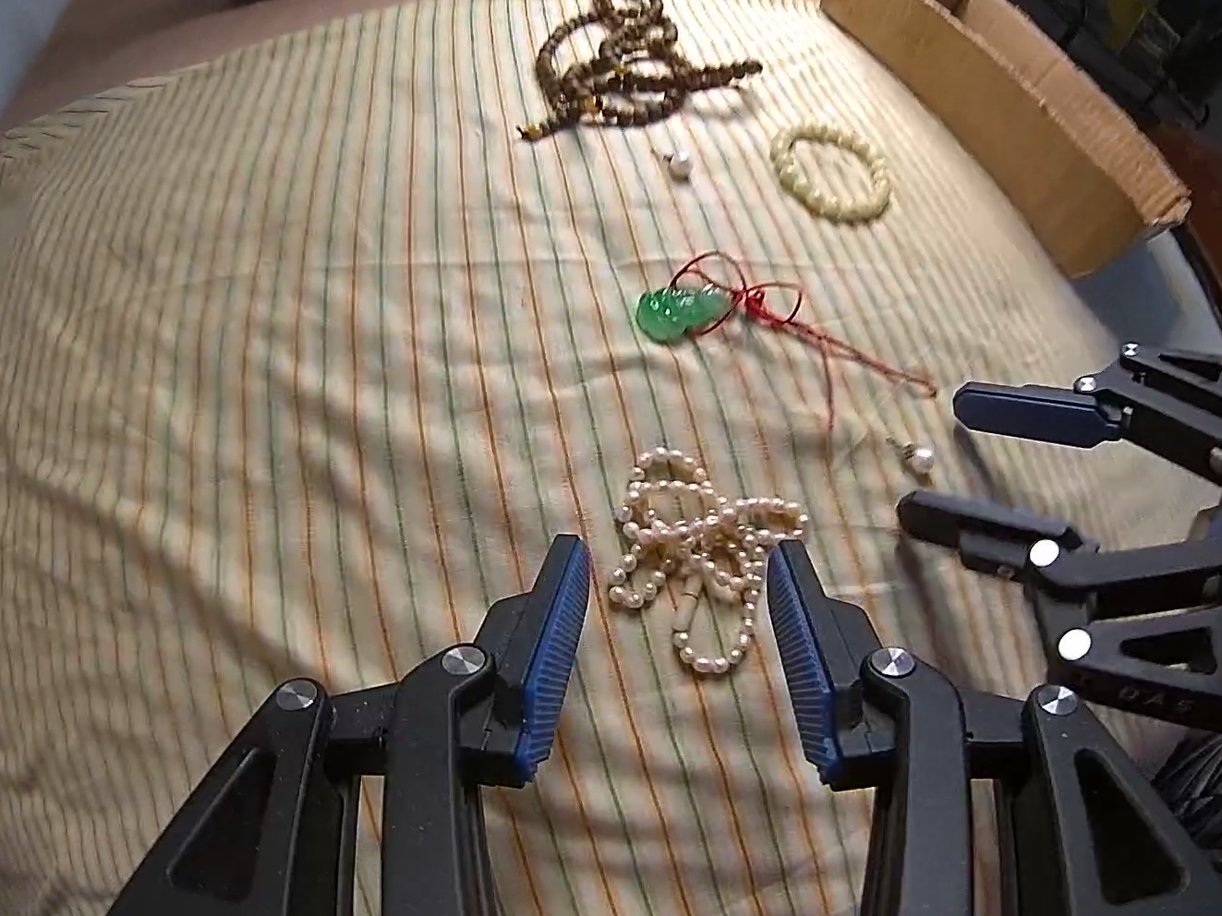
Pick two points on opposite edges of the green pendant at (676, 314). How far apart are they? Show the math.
True size: about 2.8 cm
Opposite edges: (635, 316), (724, 313)
Size in pixels = sqrt((724 - 635)^2 + (316 - 313)^2) = 89 px
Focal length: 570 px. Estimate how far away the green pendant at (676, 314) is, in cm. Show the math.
Depth = focal length * true size / size in pixels = 570 * 2.8 / 89 = 17.9 cm
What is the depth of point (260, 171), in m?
0.158
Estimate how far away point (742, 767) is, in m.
0.127
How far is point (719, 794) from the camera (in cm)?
12.3
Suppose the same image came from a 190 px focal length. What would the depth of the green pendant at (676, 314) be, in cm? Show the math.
Depth = focal length * true size / size in pixels = 190 * 2.8 / 89 = 6.0 cm
